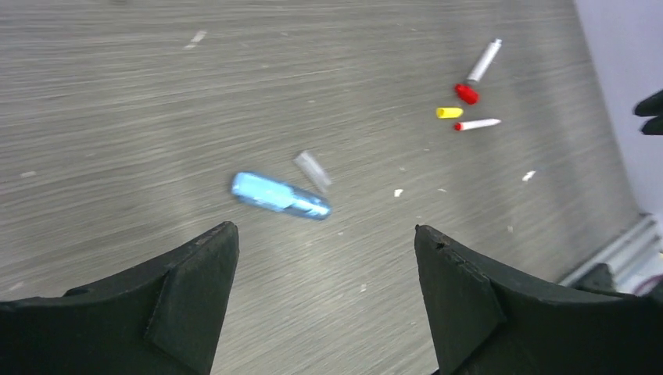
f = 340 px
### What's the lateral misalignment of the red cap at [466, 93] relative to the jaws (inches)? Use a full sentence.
The left-right offset of the red cap at [466, 93] with respect to the end effector is 6.7 in to the right.

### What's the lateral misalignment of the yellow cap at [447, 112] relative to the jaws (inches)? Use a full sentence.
The left-right offset of the yellow cap at [447, 112] with respect to the end effector is 5.6 in to the right.

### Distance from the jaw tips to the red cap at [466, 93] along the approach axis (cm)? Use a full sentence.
The gripper's remaining advance to be level with the red cap at [466, 93] is 27.7 cm.

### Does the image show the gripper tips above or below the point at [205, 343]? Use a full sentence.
The gripper tips appear above the point at [205, 343] in the image.

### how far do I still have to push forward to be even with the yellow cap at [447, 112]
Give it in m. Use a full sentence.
In the gripper's forward direction, the gap from the tips to the yellow cap at [447, 112] measures 0.246 m.

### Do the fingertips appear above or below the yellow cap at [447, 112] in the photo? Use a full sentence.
The fingertips appear below the yellow cap at [447, 112] in the photo.

